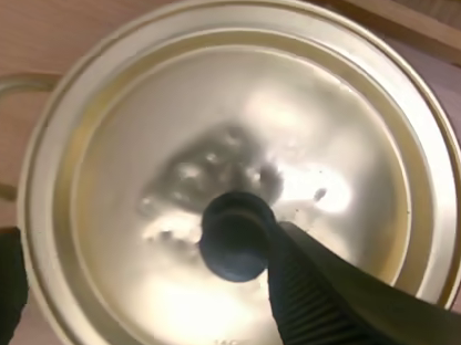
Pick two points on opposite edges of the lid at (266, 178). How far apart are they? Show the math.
True size ≈ 16.7 cm
Edge pixels: (50, 324), (420, 76)
Apparent size = √((420 - 50)² + (324 - 76)²) = 445 px
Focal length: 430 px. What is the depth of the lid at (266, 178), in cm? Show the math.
Depth = focal length · true size / apparent size = 430 · 16.7 / 445 = 16.1 cm
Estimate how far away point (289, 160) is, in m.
0.16
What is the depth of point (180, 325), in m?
0.17
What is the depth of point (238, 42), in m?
0.16
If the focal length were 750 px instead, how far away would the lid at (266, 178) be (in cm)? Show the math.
Depth = focal length · true size / apparent size = 750 · 16.7 / 445 = 28.1 cm
